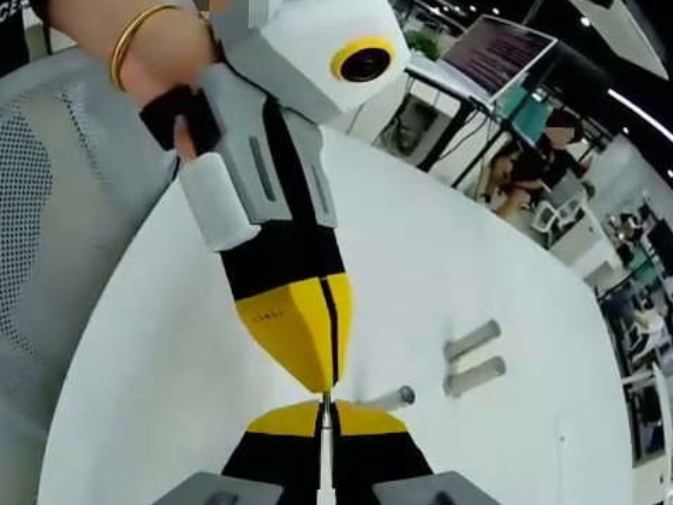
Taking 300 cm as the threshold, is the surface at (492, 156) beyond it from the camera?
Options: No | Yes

No

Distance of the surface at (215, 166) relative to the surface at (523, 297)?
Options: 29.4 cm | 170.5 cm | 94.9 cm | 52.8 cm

52.8 cm

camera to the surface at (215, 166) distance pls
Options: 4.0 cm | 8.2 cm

8.2 cm

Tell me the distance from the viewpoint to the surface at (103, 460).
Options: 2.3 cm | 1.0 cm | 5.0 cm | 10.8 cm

10.8 cm

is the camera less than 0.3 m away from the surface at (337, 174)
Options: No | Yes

No

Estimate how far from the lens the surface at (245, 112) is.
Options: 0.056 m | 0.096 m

0.096 m

